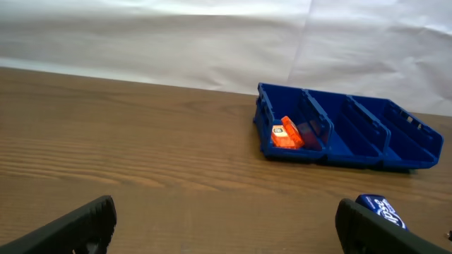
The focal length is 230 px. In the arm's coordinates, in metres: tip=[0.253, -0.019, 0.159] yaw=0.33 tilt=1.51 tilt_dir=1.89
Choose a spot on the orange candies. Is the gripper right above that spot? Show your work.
Orange candies: pixel (286, 132)
Where the gripper would land: below the image
Error right in the image ≈ 0.119 m
Error up in the image ≈ 0.297 m
Image right, in the arm's axes = (cos(yaw), sin(yaw)) = (cos(0.33), sin(0.33)) = (0.946, 0.324)
Image up, in the arm's axes = (-sin(yaw), cos(yaw)) = (-0.324, 0.946)
Move = error right × image right + error up × image up = 0.119 × (0.946, 0.324) + 0.297 × (-0.324, 0.946) = (0.016, 0.320) m
Goal = tip + move = (0.253, -0.019) + (0.016, 0.320) = (0.269, 0.301) m
Distance to move = √(0.016² + 0.320²) = 0.320 m
Lined up (within 0.02 m)? 0.320 ≥ 0.02, so no
